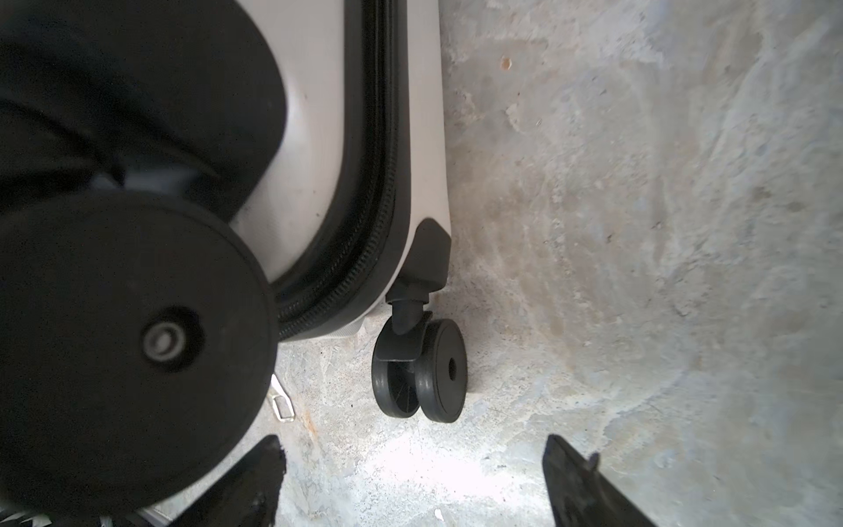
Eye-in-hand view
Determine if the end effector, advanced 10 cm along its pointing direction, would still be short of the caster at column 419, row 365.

no

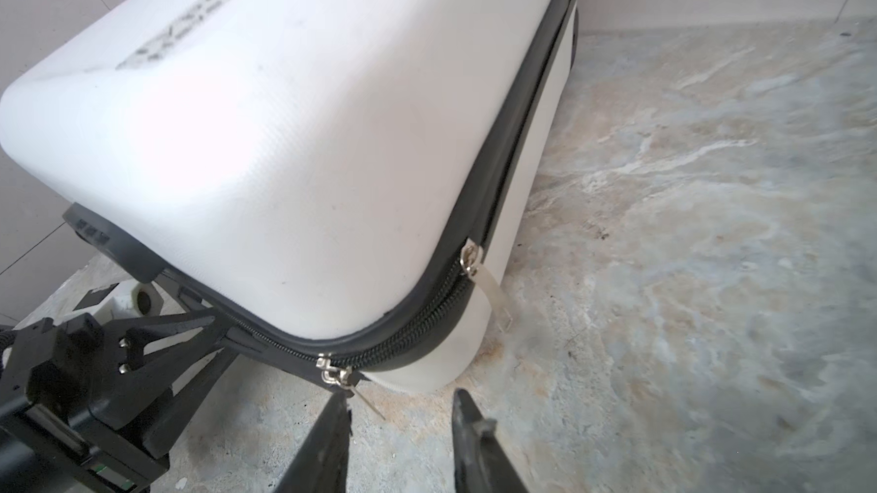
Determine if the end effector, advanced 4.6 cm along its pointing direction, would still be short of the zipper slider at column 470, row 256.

yes

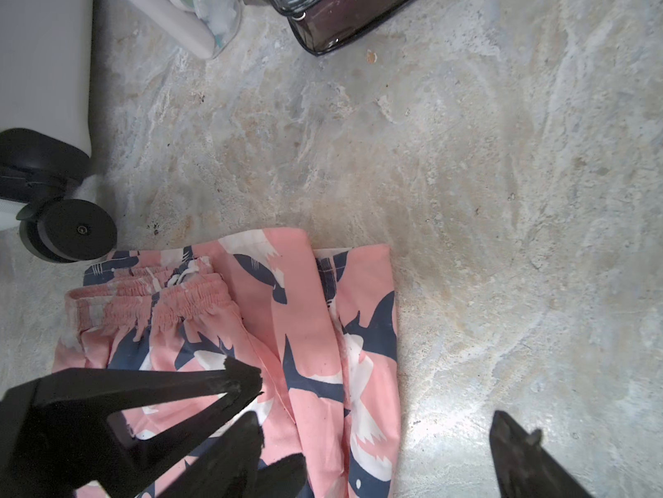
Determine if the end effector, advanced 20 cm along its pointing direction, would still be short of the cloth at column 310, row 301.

no

